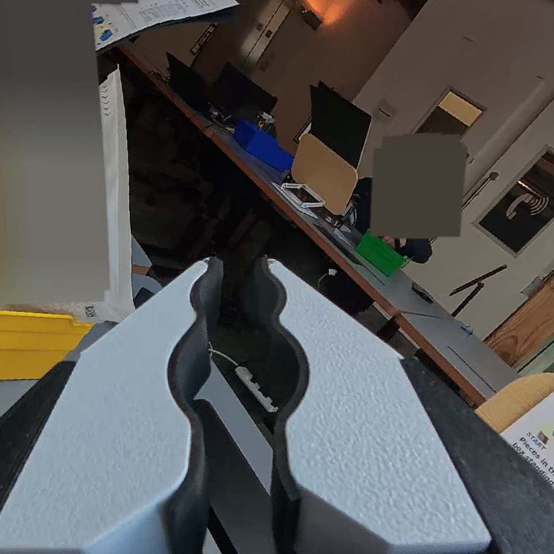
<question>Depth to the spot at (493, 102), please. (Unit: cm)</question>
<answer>roughly 470.9 centimetres</answer>
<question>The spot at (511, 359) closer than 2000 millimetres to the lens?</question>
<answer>no</answer>
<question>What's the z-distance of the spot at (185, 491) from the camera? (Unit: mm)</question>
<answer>roughly 69 millimetres</answer>
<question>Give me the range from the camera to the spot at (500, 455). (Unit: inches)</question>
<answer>roughly 3.0 inches</answer>
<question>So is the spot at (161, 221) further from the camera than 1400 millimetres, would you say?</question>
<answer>yes</answer>
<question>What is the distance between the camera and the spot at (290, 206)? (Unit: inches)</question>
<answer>roughly 80.9 inches</answer>
